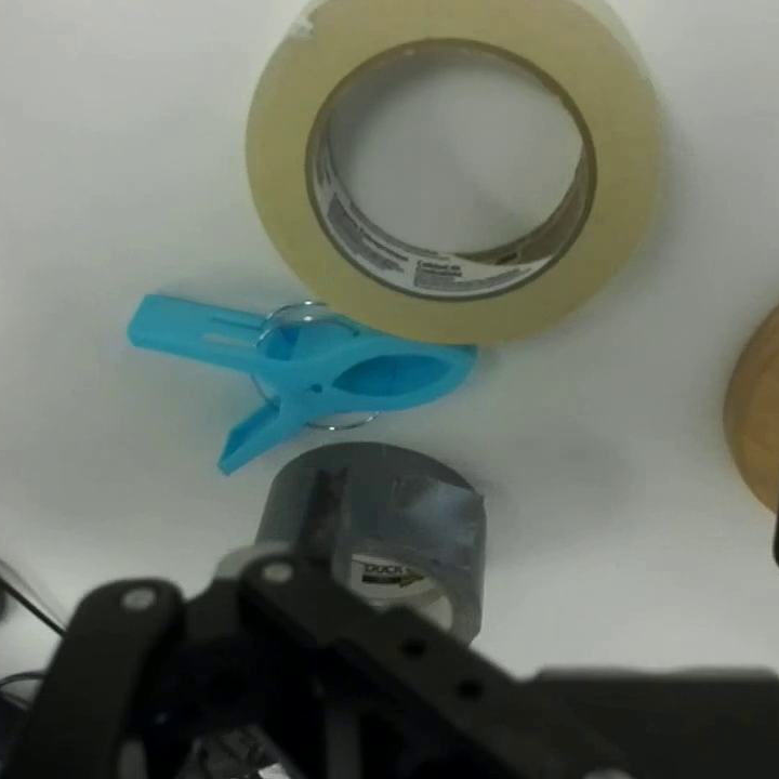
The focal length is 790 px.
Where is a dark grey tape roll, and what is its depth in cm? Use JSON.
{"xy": [372, 506], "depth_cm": 31.8}
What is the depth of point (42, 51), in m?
0.24
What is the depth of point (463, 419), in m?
0.33
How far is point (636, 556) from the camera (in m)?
0.38
